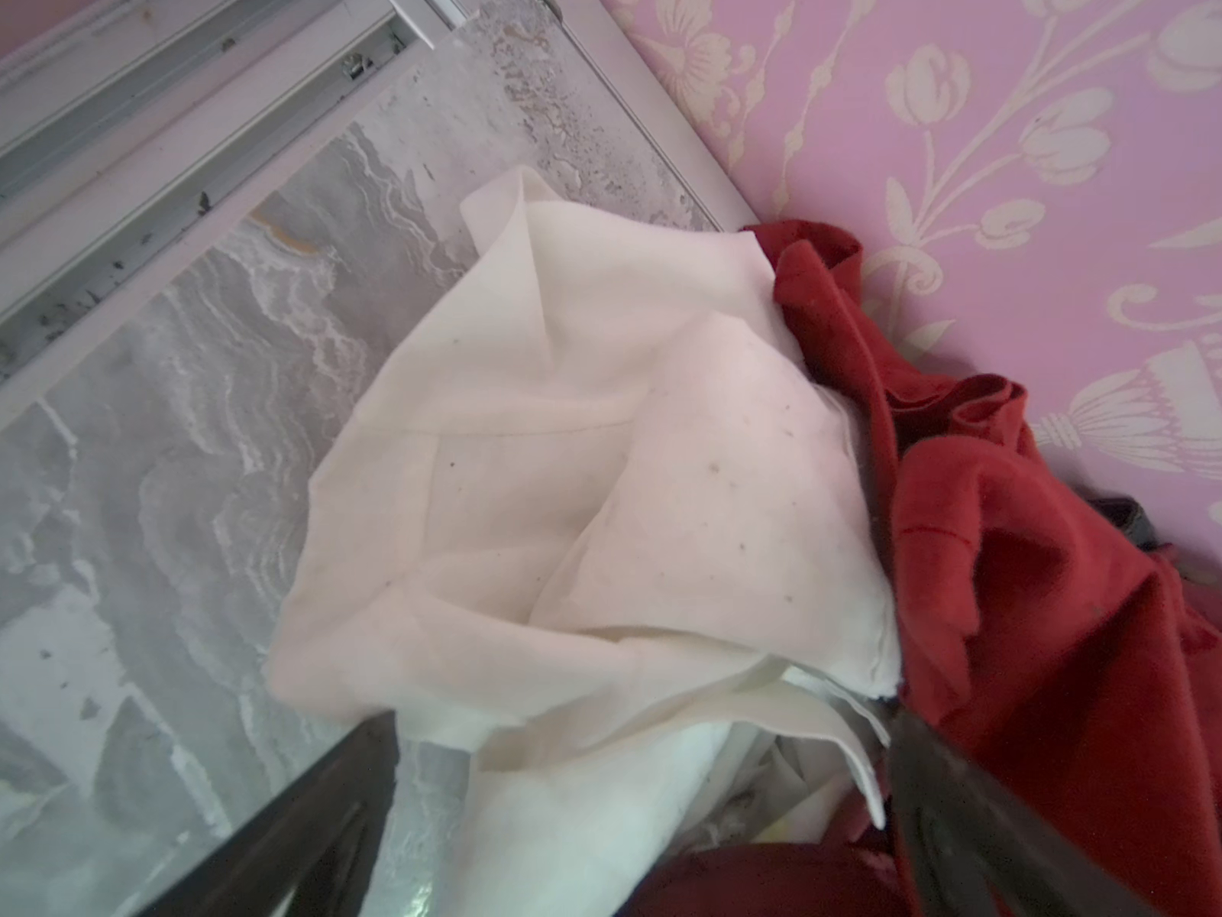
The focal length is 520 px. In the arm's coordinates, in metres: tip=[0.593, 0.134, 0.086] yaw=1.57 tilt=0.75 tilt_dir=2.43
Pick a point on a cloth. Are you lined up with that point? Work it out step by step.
Cloth: at (655, 584)
Going straight down, the gripper lands at: (626, 738)
Gap right in the picture ≈ 0.004 m
Gap up in the picture ≈ 0.027 m
Picture right, in the arm's axes = (cos(yaw), sin(yaw)) = (cos(1.57), sin(1.57)) = (0.001, 1.000)
Picture up, in the arm's axes = (-sin(yaw), cos(yaw)) = (-1.000, 0.001)
Move = gap right × picture right + gap up × picture up = 0.004 × (0.001, 1.000) + 0.027 × (-1.000, 0.001) = (-0.027, 0.004) m
Goal = tip + move = (0.593, 0.134) + (-0.027, 0.004) = (0.566, 0.138) m
Length of the move = √((-0.027)² + 0.004²) = 0.027 m
Lined up (within 0.02 m)? 0.027 ≥ 0.02, so no
